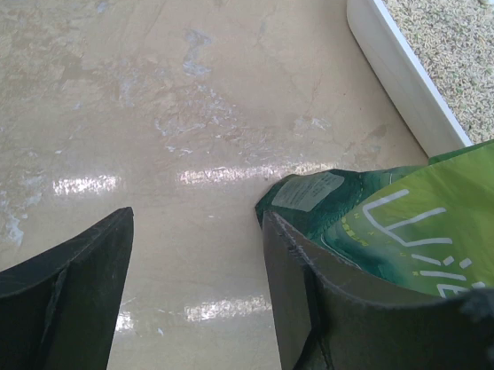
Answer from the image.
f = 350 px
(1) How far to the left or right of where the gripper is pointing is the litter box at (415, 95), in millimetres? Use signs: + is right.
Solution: 223
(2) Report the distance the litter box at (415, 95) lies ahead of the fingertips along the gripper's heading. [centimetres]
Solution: 21.4
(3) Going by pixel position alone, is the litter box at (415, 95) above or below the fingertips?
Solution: above
